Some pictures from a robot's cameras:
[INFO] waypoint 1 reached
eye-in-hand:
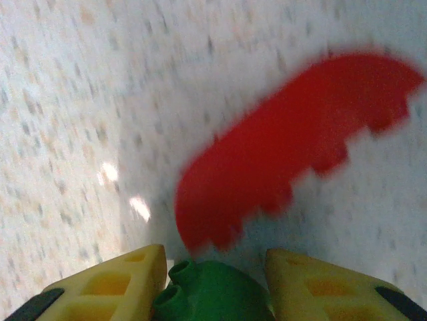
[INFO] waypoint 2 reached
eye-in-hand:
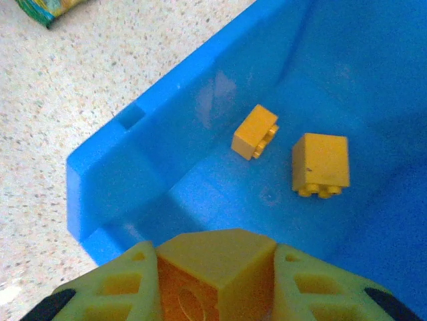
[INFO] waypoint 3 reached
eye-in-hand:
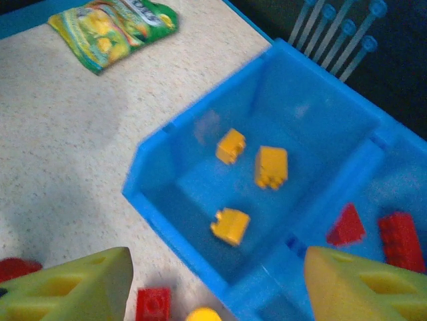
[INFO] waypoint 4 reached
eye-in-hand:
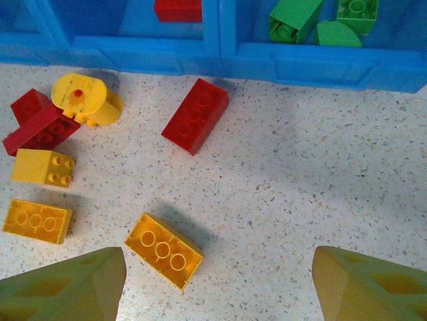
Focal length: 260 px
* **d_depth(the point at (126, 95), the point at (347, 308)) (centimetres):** 20.8
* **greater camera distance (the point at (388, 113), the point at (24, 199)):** point at (24, 199)
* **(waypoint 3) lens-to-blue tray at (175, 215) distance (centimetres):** 31.3
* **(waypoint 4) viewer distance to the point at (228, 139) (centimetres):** 24.7
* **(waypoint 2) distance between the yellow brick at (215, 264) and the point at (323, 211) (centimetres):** 16.1
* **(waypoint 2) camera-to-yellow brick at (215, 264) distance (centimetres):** 7.6
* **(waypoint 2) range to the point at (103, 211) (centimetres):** 14.5
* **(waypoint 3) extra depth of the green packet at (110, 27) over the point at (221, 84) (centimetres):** 13.5
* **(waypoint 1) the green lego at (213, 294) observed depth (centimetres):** 7.7
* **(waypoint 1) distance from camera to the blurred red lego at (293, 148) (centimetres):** 5.7
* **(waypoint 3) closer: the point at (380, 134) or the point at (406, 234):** point at (380, 134)
